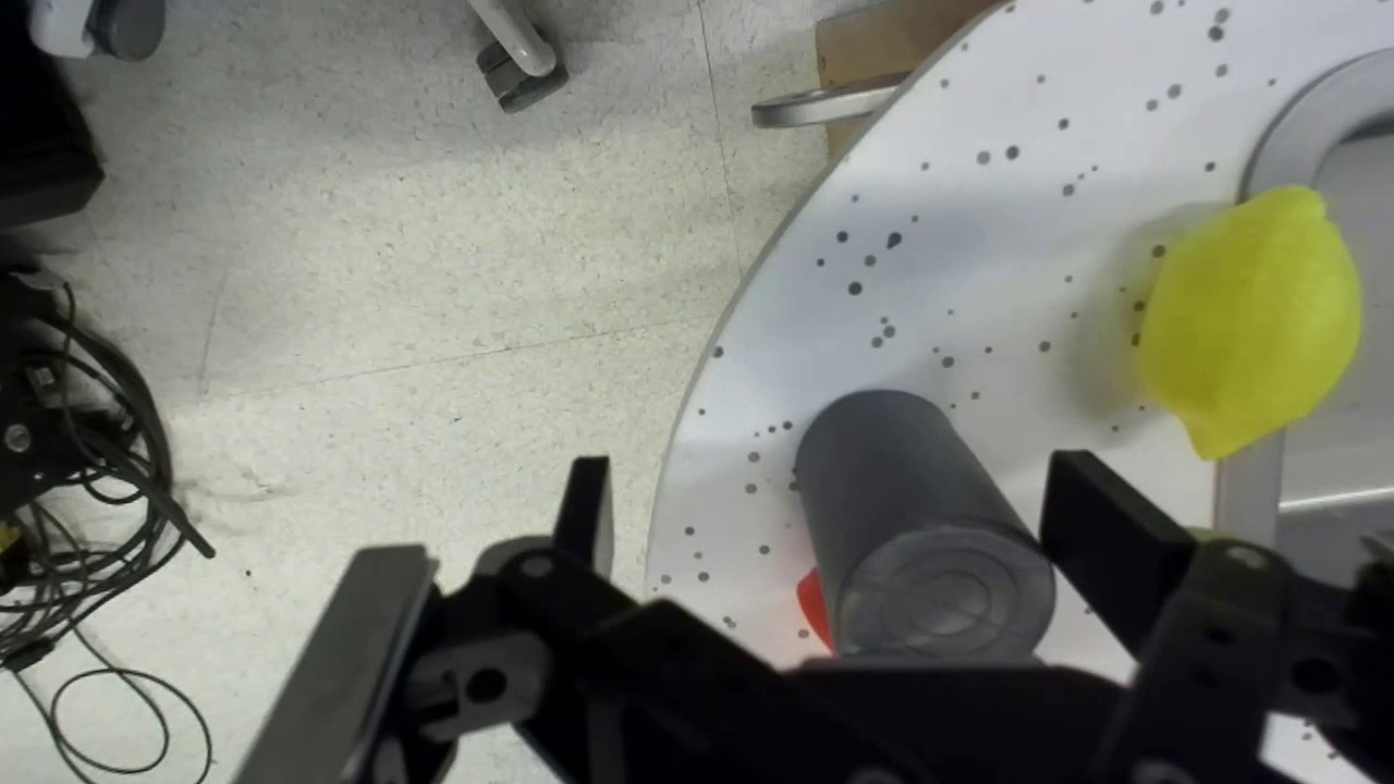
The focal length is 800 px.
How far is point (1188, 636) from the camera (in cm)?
8.6
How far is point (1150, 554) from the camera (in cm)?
12.2
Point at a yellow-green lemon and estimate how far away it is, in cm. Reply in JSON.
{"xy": [1254, 320], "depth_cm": 16.0}
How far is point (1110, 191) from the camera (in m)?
0.18
